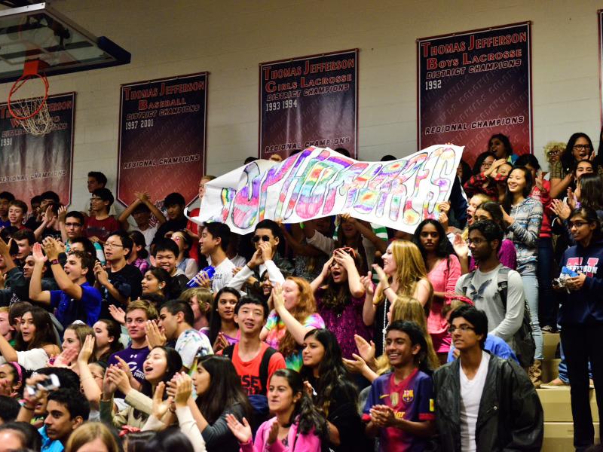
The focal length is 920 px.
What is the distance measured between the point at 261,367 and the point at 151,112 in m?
7.33

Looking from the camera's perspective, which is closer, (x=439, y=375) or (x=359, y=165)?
(x=439, y=375)

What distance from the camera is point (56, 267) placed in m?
7.63

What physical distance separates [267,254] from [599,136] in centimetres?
436

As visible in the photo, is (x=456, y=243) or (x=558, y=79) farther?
(x=558, y=79)

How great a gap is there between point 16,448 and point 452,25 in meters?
7.85

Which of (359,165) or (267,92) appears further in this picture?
(267,92)

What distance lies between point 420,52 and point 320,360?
20.3 ft

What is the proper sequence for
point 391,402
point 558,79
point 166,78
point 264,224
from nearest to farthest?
point 391,402
point 264,224
point 558,79
point 166,78

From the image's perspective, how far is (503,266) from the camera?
6326 mm

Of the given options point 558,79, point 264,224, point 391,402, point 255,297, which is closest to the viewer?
point 391,402

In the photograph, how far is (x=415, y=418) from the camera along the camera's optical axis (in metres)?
5.23

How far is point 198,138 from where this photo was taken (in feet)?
40.3

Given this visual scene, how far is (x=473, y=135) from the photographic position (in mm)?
10458

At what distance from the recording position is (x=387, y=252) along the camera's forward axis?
6610 millimetres

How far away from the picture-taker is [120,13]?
42.6ft

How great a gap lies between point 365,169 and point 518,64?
2.68 meters

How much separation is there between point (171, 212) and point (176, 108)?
87.7 inches

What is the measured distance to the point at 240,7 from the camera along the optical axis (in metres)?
12.3

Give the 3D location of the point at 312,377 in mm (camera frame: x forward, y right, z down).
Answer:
(5747, 68, 945)

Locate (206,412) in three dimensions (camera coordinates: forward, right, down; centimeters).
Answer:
(538, -56, 109)

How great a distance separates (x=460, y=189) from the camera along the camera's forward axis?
8.30 m

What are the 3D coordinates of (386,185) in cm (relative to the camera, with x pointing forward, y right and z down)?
(840, 77, -37)
